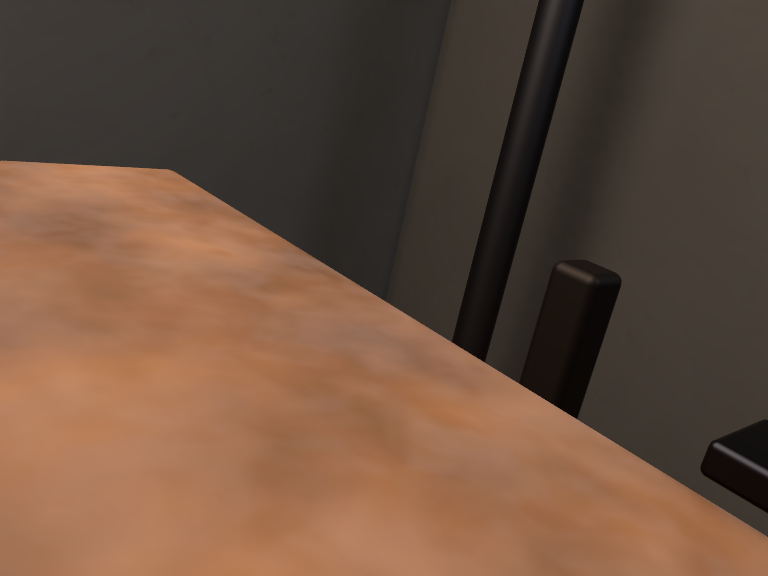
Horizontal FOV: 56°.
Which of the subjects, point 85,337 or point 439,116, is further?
point 439,116

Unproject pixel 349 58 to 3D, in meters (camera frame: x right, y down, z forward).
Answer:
(-0.102, -0.682, 2.132)

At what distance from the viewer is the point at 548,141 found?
6.693ft

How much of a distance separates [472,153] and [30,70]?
4.114 feet

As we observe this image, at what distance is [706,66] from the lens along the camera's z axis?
1.69 m

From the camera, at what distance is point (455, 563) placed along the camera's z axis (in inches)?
6.96

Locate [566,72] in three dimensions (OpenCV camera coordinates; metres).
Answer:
(0.504, -0.595, 1.982)

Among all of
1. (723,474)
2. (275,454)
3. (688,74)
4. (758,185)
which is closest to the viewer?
(275,454)

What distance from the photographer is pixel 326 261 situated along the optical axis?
93.37 inches

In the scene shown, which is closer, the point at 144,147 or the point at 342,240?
the point at 144,147

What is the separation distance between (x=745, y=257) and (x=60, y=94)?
1.63 meters

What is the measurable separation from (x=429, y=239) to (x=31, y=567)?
230.1cm

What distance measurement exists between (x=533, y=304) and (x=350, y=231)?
25.99 inches

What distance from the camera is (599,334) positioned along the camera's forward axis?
0.77 m

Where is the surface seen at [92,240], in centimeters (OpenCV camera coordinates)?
(-13.9, -2.3, 34.3)

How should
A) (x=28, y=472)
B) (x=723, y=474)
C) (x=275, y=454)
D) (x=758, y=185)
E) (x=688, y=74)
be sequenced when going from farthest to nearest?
(x=688, y=74)
(x=758, y=185)
(x=723, y=474)
(x=275, y=454)
(x=28, y=472)

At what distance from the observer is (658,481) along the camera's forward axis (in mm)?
236

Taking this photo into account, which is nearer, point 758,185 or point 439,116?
point 758,185

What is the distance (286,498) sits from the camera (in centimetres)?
18.7

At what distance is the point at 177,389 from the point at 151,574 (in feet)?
0.27

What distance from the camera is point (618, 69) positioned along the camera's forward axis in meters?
1.86

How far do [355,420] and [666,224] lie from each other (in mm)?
1721

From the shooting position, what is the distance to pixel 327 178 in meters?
2.25
